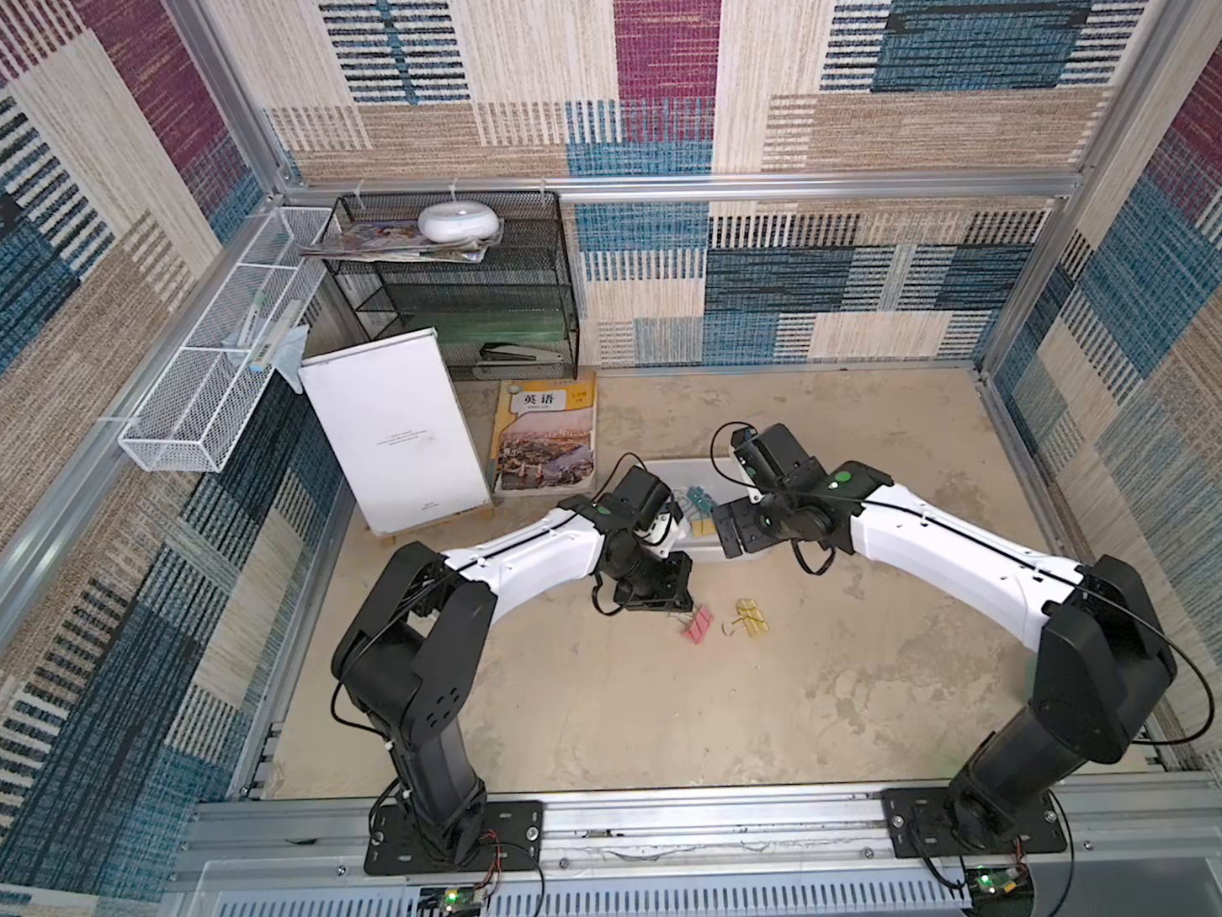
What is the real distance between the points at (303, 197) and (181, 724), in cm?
71.7
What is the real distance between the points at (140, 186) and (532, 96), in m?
0.469
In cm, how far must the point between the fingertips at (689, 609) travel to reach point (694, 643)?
5.0
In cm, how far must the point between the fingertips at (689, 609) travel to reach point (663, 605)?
8.6
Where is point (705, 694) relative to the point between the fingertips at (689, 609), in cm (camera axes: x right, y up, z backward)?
2.1, -11.1, 1.2
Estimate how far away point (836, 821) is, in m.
0.768
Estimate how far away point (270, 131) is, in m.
0.892
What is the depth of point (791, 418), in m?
1.151
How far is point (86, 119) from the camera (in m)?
0.641
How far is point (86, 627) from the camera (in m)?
0.630
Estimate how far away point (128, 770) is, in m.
0.681
